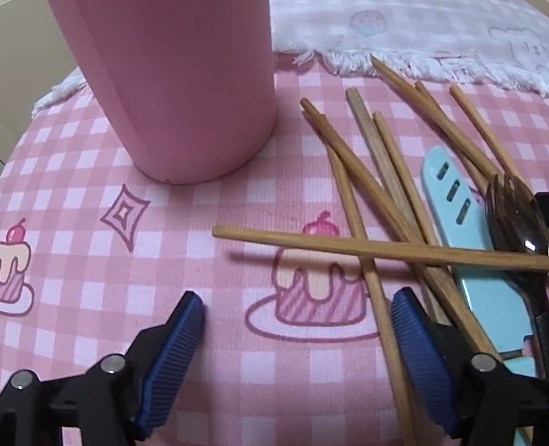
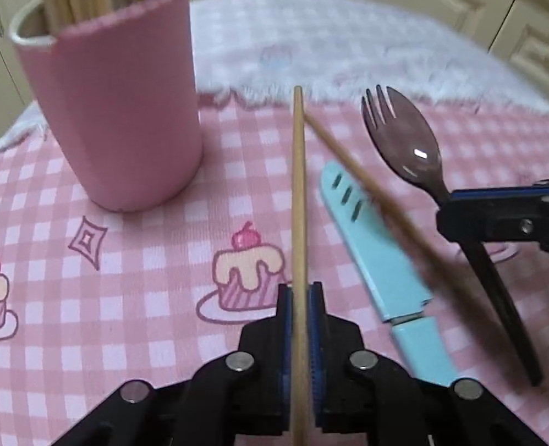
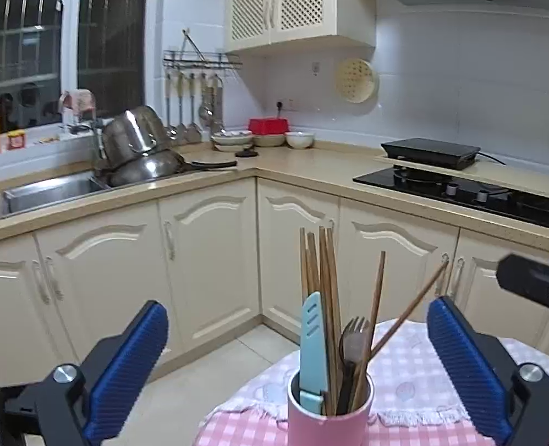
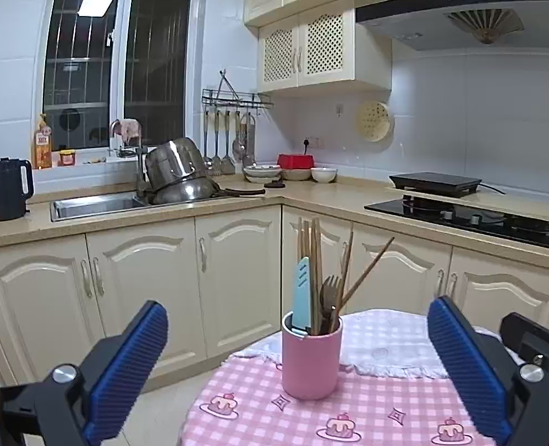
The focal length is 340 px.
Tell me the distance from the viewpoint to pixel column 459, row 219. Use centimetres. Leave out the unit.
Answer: 101.3
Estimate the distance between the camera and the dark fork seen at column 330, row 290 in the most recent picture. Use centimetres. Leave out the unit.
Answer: 46.4
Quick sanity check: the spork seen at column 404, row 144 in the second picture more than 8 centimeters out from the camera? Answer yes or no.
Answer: Yes
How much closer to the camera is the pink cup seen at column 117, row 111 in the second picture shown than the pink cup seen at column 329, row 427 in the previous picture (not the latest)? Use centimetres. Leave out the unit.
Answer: 13.3
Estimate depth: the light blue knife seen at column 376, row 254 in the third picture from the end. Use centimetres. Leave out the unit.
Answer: 16.7
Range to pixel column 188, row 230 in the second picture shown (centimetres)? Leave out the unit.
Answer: 17.3
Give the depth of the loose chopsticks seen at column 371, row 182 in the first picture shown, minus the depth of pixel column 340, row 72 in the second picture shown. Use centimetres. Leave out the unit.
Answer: -10.7
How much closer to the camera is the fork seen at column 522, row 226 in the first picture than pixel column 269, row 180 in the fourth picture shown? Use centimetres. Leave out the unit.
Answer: 178.2
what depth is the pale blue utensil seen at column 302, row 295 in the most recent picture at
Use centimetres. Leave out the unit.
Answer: 46.3
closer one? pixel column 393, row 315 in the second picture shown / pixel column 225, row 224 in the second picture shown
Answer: pixel column 393, row 315 in the second picture shown
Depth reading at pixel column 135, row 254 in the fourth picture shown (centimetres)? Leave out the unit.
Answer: 114.8
